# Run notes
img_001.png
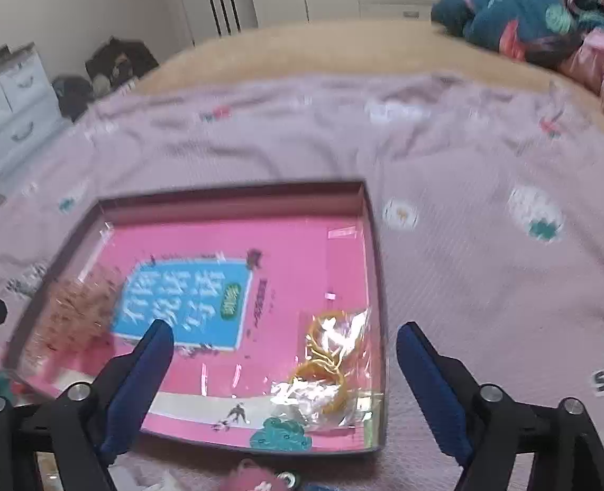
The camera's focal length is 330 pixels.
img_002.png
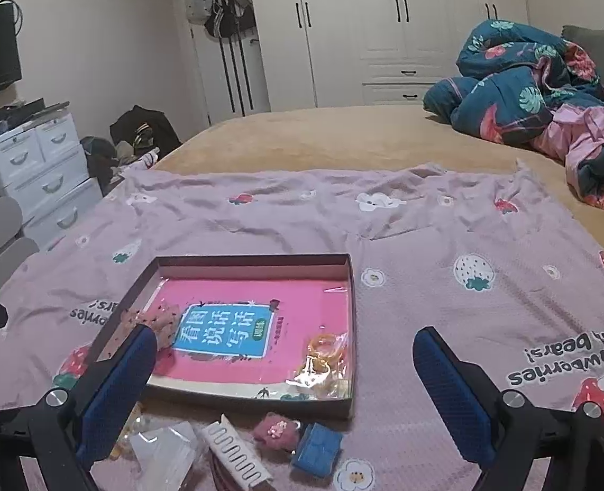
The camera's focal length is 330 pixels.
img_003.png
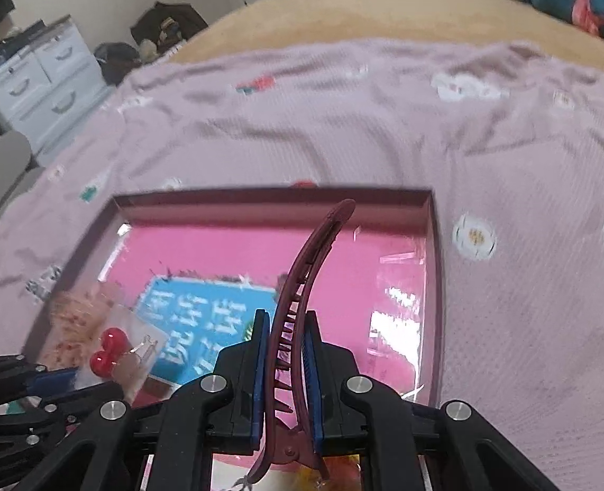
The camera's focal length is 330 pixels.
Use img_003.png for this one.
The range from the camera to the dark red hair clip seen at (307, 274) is 10.6 cm.
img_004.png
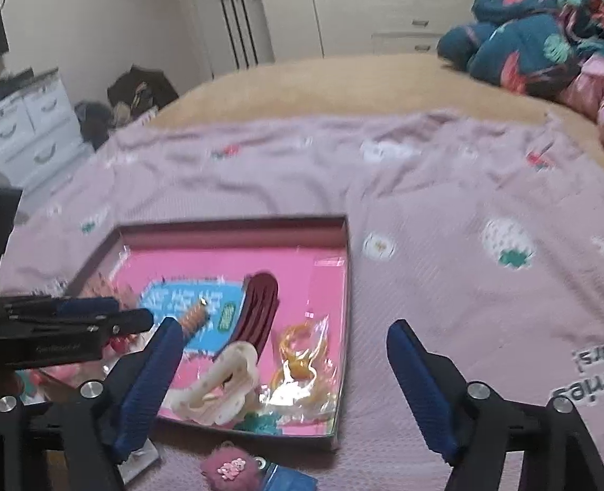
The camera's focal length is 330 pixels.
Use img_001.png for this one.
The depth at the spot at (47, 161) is 49.9 cm.
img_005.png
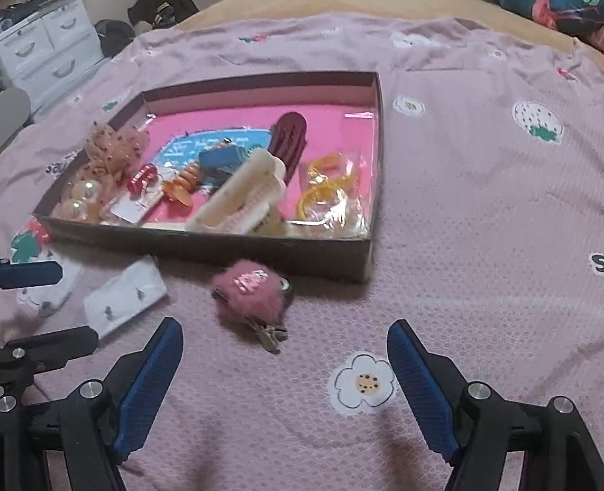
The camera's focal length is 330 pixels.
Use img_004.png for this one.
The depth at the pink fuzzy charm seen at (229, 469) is 16.2 cm.
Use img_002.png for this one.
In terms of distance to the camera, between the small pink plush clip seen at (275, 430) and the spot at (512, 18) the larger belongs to the spot at (512, 18).
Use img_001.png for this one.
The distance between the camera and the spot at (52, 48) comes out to 126.6 cm.
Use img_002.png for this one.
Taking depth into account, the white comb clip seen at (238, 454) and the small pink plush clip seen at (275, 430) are 3.9 cm apart.
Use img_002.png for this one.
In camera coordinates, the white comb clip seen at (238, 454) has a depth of 22.4 cm.
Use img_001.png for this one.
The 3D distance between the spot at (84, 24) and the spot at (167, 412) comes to 249.9 cm.
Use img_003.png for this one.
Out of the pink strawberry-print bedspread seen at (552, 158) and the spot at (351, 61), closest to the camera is the pink strawberry-print bedspread seen at (552, 158).
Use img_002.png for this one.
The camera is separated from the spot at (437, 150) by 91.8 cm.
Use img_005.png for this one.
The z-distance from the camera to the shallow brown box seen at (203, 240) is 18.7 cm.
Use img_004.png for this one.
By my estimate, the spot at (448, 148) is 47.7 cm from the camera.
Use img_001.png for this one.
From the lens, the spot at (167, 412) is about 19.0 cm away.
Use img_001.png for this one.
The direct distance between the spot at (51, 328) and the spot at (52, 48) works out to 211.4 cm.
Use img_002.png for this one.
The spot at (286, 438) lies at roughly 24.2 cm from the camera.
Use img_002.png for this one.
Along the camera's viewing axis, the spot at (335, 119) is 138.0 cm out.
